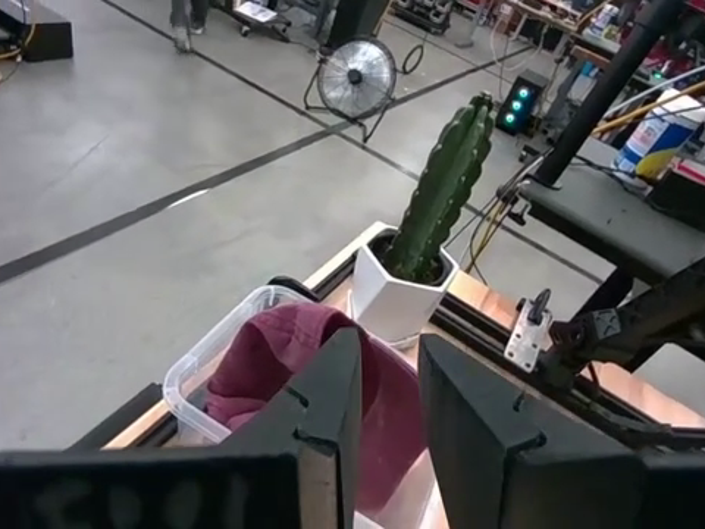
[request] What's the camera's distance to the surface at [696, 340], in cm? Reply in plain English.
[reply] Seen from the camera, the surface at [696, 340] lies at a depth of 79.9 centimetres.
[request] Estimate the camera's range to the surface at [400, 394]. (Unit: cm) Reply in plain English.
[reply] The camera is separated from the surface at [400, 394] by 45.7 centimetres.
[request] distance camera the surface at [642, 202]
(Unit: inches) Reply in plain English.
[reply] In camera coordinates, the surface at [642, 202] has a depth of 40.4 inches.
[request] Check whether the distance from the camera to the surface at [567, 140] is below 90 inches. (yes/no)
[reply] Yes
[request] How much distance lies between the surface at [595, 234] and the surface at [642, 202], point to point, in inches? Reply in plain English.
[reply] Measured in 3D, the distance from the surface at [595, 234] to the surface at [642, 202] is 9.7 inches.
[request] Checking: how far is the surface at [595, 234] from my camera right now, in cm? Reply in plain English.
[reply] Looking through the camera, the surface at [595, 234] is about 87.6 centimetres away.
